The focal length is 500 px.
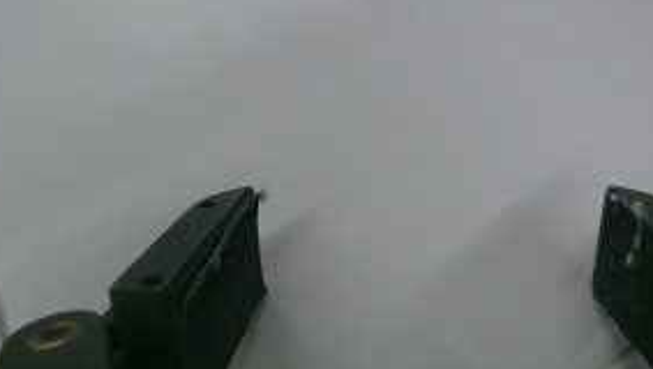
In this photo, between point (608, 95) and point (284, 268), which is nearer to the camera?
point (284, 268)

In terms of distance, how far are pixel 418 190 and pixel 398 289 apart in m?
0.028

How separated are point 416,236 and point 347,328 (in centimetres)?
2.7

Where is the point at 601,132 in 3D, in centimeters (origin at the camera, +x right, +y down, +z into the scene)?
(7.5, -1.4, 13.0)

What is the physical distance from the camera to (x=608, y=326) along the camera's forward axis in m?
0.094

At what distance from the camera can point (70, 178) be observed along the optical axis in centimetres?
14.5

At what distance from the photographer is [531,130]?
0.138m

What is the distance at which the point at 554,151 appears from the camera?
0.124 meters

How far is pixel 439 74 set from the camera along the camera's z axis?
152 millimetres

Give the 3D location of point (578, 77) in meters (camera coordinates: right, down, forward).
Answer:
(0.076, -0.032, 0.143)

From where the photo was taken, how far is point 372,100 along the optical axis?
15.1cm

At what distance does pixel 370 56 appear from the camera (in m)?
0.159

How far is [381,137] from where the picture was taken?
144 mm

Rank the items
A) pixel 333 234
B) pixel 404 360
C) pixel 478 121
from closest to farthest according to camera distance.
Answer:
pixel 404 360 < pixel 333 234 < pixel 478 121

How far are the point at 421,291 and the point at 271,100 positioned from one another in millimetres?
76

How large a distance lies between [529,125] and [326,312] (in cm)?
8.0

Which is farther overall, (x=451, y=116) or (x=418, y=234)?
(x=451, y=116)

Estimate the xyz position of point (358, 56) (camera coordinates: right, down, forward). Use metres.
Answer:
(0.011, -0.041, 0.159)

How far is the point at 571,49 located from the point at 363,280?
0.329 ft

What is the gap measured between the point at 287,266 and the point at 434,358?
0.127 ft

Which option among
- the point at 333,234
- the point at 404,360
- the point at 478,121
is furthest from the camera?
the point at 478,121

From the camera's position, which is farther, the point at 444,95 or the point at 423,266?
the point at 444,95

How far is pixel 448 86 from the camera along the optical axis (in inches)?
5.87
